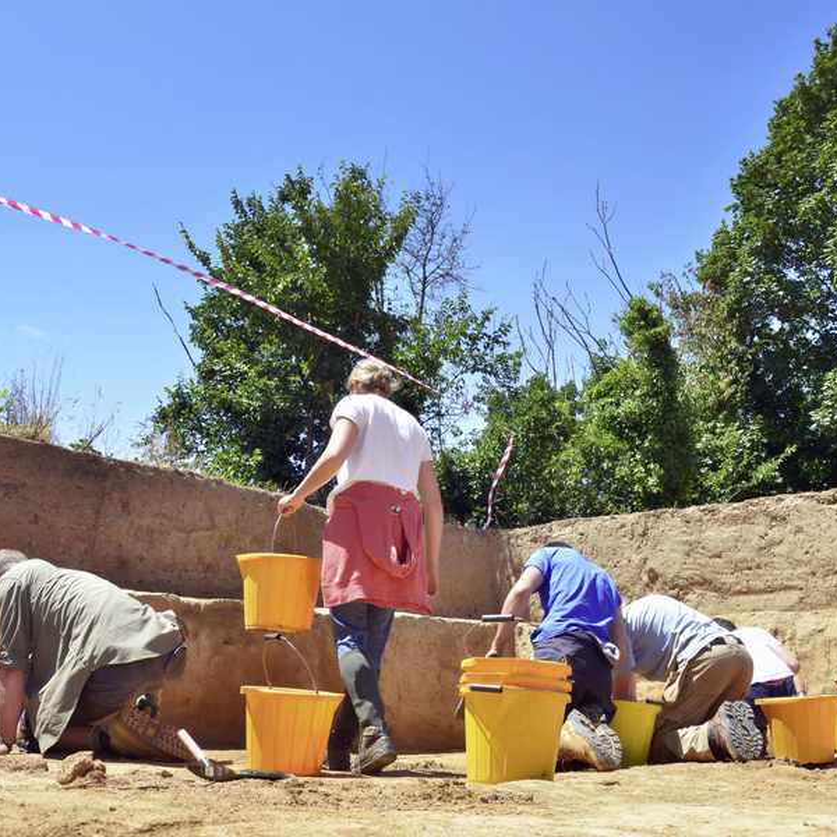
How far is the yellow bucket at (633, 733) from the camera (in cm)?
468.4
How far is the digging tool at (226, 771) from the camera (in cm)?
323.4
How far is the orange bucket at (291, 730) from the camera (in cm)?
349.2
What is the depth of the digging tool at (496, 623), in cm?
402.7
